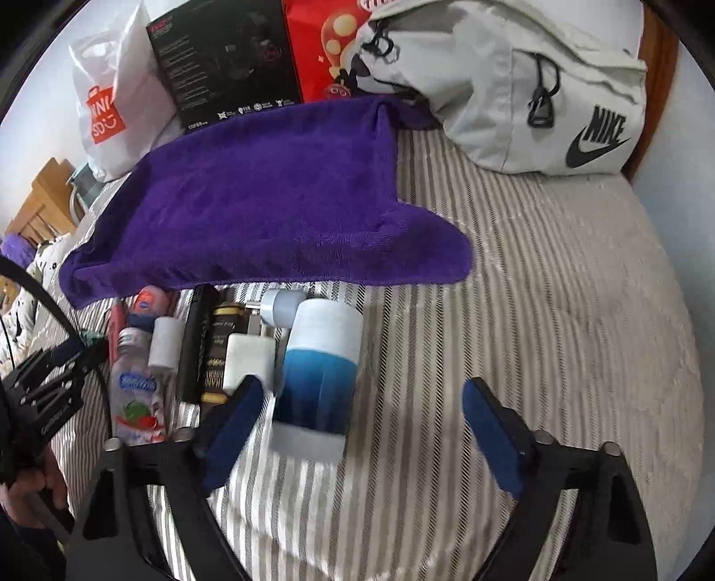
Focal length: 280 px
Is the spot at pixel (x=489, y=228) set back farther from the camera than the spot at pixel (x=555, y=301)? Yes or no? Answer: yes
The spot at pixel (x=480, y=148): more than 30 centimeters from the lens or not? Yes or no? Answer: no
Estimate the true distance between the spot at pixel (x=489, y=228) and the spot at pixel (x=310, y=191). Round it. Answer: about 14 centimeters
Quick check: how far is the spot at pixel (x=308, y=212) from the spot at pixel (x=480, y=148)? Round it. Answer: about 16 centimeters
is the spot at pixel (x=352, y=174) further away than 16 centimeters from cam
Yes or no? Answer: yes
